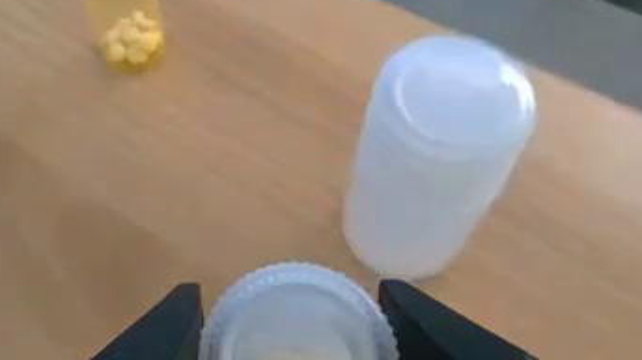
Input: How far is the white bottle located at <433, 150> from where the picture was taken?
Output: Around 0.120 meters.
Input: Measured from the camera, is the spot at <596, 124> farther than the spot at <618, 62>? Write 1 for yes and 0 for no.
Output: 0
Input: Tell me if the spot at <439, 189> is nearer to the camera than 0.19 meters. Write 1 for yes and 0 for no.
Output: 1
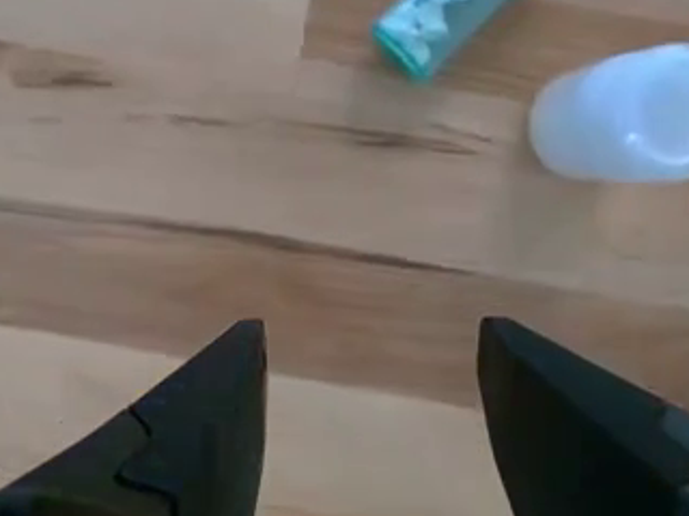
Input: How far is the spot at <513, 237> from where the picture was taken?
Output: Around 0.228 meters.
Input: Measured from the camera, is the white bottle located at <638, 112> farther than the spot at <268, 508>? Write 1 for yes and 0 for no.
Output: 0
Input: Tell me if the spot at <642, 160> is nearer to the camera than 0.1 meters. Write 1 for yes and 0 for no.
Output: 0
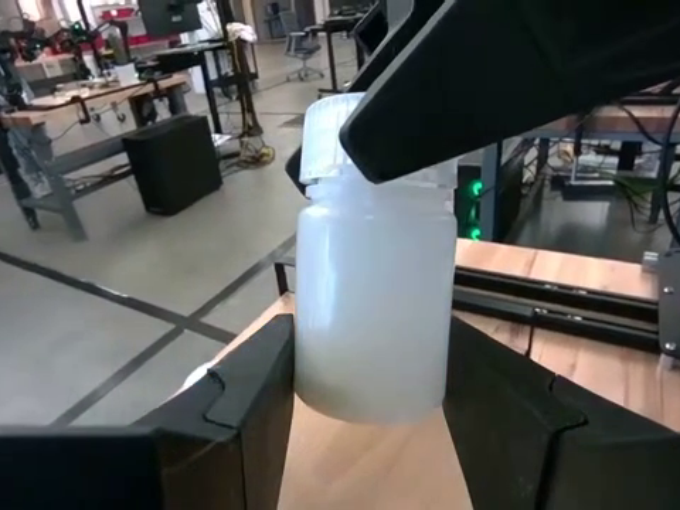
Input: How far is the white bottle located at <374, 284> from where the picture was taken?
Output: Around 0.088 meters.
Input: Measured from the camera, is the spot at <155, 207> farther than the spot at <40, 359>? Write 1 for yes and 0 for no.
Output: 1
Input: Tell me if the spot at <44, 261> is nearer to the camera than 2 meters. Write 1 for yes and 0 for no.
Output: 0
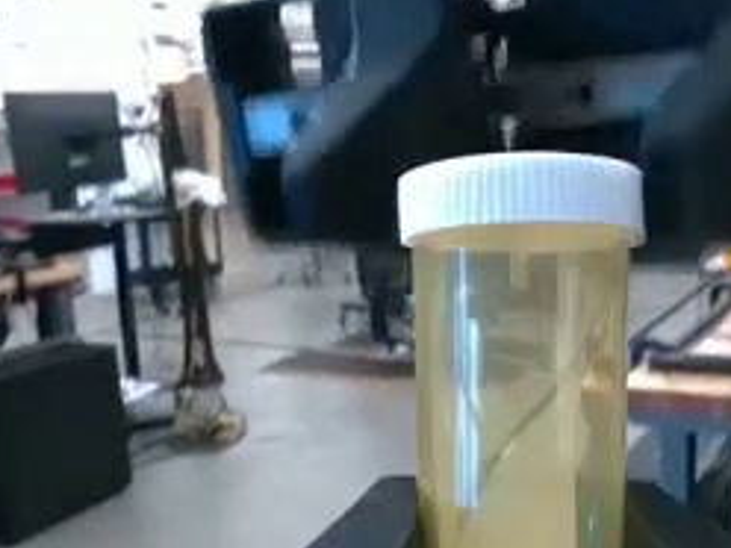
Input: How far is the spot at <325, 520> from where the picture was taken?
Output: Around 3.216 meters.
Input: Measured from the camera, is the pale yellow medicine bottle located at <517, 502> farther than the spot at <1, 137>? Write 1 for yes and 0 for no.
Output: 0
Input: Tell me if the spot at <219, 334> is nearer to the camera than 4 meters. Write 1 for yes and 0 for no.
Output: 0
